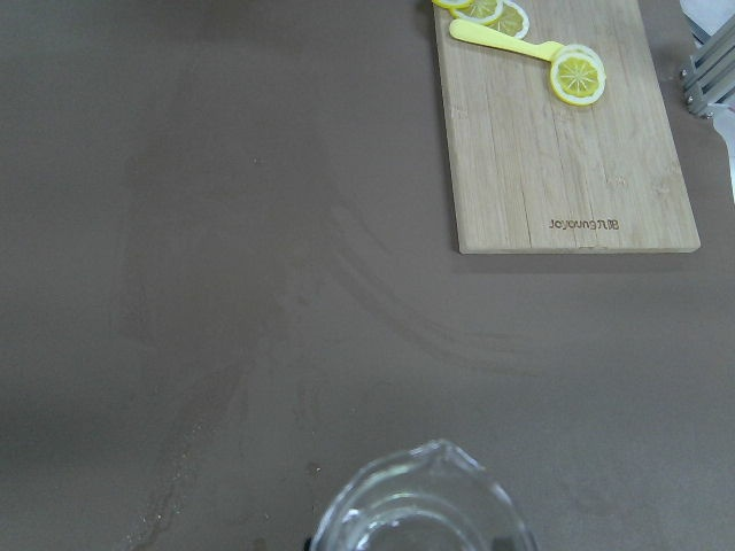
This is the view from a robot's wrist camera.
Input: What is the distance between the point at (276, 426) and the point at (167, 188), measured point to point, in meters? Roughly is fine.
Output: 0.23 m
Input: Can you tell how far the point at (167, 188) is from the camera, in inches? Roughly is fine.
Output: 19 in
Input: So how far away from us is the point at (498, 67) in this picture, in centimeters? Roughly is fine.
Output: 55 cm
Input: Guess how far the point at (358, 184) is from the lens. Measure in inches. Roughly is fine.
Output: 20 in
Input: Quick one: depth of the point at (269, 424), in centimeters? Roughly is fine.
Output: 43 cm
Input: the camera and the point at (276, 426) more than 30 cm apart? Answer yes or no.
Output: yes
